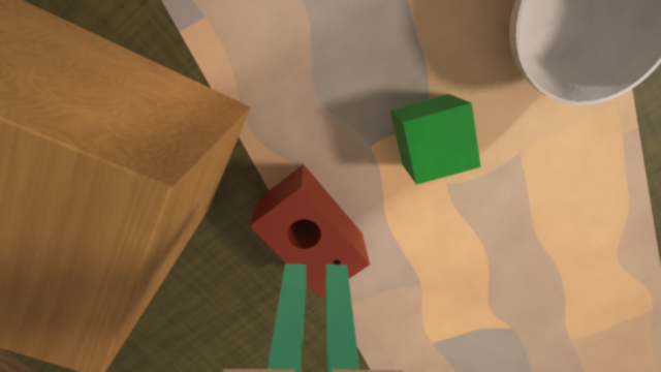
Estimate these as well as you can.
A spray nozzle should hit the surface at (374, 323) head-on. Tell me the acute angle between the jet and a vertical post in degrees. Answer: 0 degrees
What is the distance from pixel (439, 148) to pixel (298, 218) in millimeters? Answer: 95 mm
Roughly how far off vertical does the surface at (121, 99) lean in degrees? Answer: 0 degrees
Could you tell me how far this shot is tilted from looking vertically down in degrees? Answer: 21 degrees
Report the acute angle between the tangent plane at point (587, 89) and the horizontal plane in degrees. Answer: 69 degrees
